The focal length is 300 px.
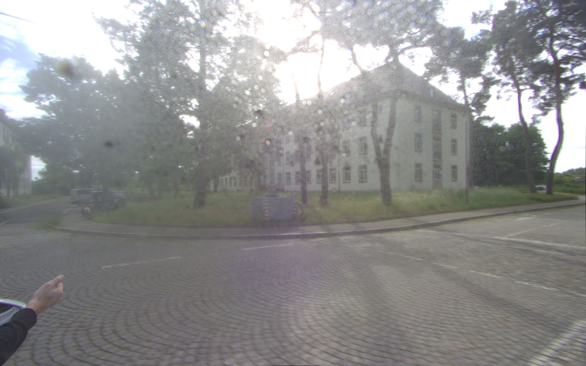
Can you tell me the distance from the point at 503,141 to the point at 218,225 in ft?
278

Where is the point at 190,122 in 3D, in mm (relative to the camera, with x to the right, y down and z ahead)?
(-4993, -3085, 14498)

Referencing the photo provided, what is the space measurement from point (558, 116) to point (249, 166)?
28783mm

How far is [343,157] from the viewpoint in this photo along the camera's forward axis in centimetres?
4179

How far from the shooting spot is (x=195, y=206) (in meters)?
18.4

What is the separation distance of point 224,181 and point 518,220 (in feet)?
237

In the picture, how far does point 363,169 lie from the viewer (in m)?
40.7

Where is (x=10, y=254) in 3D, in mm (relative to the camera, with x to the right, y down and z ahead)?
(-6945, 1566, 7352)

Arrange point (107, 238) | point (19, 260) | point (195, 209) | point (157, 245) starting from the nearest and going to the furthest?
point (19, 260)
point (157, 245)
point (107, 238)
point (195, 209)

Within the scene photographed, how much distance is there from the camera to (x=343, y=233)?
10.3 meters

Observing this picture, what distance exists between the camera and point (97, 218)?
14863 millimetres

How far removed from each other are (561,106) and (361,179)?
67.4 feet

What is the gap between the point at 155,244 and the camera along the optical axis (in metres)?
8.72

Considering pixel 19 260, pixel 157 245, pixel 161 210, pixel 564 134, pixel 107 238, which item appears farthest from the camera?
pixel 564 134

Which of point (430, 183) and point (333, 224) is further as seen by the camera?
point (430, 183)

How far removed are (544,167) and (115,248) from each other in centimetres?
9294

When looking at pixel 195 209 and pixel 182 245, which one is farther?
pixel 195 209

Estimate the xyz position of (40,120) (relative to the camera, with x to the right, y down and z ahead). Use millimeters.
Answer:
(-20363, -5255, 24153)

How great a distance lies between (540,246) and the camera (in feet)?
24.5

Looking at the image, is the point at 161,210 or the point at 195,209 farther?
the point at 195,209

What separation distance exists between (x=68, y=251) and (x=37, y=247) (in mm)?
1400

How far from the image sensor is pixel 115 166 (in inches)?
1177

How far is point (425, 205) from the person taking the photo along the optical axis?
16038 millimetres
